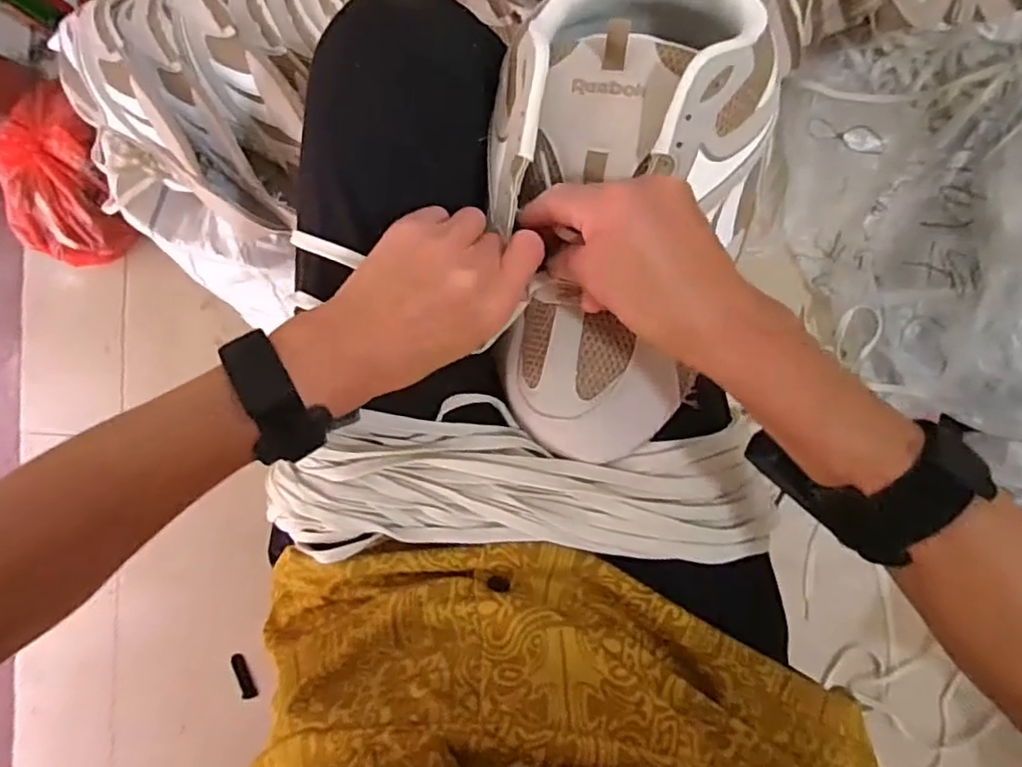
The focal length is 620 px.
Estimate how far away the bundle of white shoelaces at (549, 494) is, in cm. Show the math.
Opposite edges: (265, 484), (769, 487)
Real size: about 28.3 cm
Size in pixels = sqrt((769 - 265)^2 + (487 - 484)^2) = 504 px
Depth = focal length * real size / size in pixels = 620 * 28.3 / 504 = 34.8 cm
